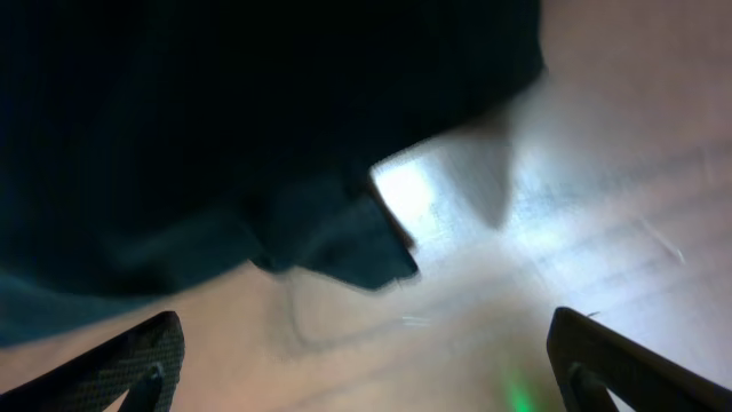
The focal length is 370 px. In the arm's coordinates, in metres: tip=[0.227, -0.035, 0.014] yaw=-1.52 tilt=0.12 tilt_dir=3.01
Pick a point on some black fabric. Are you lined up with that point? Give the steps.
Black fabric: pixel (204, 116)
Where the gripper would land: (364, 274)
Offset right in the picture ≈ -0.038 m
Offset up in the picture ≈ 0.051 m
Picture right, in the arm's axes = (cos(yaw), sin(yaw)) = (cos(-1.52), sin(-1.52)) = (0.051, -0.999)
Picture up, in the arm's axes = (-sin(yaw), cos(yaw)) = (0.999, 0.051)
Move = offset right × picture right + offset up × picture up = -0.038 × (0.051, -0.999) + 0.051 × (0.999, 0.051) = (0.049, 0.041) m
Target = tip + move = (0.227, -0.035) + (0.049, 0.041) = (0.276, 0.006) m
Distance to move = √(0.049² + 0.041²) = 0.064 m
Lined up (within 0.02 m)? 0.064 ≥ 0.02, so no
